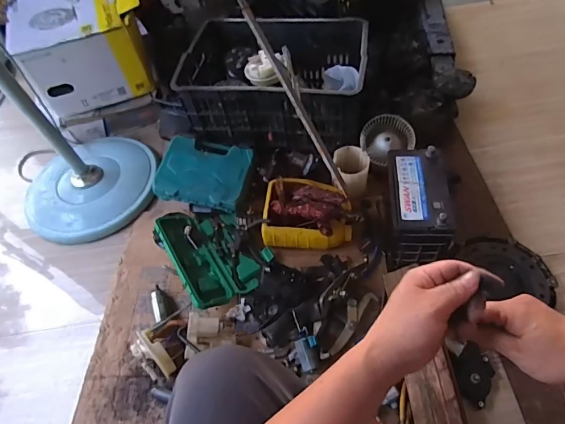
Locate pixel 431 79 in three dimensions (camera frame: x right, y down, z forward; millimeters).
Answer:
(460, -406, 1169)

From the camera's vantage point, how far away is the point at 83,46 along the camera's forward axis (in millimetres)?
1147

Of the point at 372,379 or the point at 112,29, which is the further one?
the point at 112,29

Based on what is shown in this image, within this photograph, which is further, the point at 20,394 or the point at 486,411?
the point at 20,394

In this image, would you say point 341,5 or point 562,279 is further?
point 341,5

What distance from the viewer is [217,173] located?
1.067 m

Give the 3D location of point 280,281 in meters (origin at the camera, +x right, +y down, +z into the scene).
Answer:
(-0.002, 0.159, 0.890)

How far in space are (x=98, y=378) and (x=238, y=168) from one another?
0.595 metres

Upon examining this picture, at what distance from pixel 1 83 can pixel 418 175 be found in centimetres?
95.4

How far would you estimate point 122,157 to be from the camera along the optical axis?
4.086 ft

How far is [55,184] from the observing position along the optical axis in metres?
1.222

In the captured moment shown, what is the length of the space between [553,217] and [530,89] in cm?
61.7

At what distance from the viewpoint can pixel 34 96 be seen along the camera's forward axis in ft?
3.802

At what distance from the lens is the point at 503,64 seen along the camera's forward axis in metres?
1.378

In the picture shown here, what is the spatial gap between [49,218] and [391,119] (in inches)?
40.02

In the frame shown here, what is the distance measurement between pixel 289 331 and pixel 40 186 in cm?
88.9

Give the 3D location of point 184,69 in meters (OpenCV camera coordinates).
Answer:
(-0.268, -0.398, 1.114)

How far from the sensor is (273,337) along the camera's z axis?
0.855m

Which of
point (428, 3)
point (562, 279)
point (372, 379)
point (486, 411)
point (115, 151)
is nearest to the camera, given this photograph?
point (372, 379)

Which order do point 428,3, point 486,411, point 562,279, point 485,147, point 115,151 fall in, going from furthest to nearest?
point 428,3
point 115,151
point 485,147
point 562,279
point 486,411

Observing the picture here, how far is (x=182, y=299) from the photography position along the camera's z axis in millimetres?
968

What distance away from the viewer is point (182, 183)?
106.2cm

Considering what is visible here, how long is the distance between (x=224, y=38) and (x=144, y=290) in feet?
2.539
